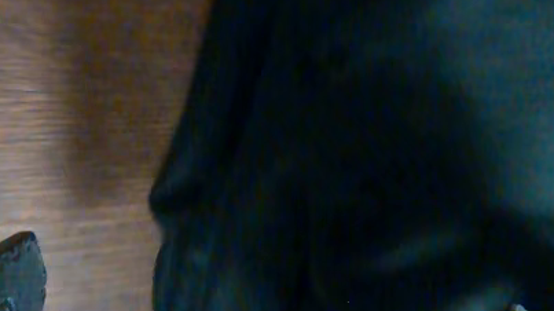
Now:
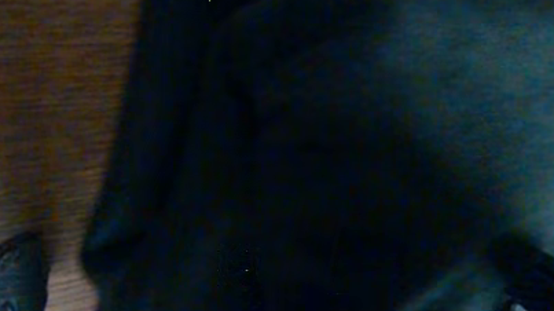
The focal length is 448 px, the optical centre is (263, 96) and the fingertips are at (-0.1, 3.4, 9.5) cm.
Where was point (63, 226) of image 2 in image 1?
[137, 172]
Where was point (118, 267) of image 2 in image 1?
[183, 209]
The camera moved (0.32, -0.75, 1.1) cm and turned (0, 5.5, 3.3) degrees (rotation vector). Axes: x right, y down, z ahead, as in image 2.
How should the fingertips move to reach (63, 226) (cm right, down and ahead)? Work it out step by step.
Match in image 1: (137, 172)
Lens distortion: small
Without the rotation = (137, 172) rotated by (0, -5.5, -3.3) degrees = (94, 183)
Parallax in y = 183 - 226 = -43 px
Pixels from centre = 183 - 96 = 87 px
Depth = (focal length * move down - pixels from centre * move ahead) / parallax = (448 * (-0.75) - 87 * 1.1) / (-43) = (-336 - 95.7) / (-43) = -431.7 / (-43) = 10.0 cm
Right of the camera = (x - centre x) * depth / focal length = (63 - 263) * 10.0 / 448 = -4.5 cm
Down from the camera = (y - centre y) * depth / focal length = (226 - 96) * 10.0 / 448 = 2.9 cm
Offset = (right, down, depth) - fingertips = (-4.5, 2.9, 10.0) - (-0.1, 3.4, 9.5) = (-4.4, -0.5, 0.5) cm
Would the fingertips close on that exact spot? maybe
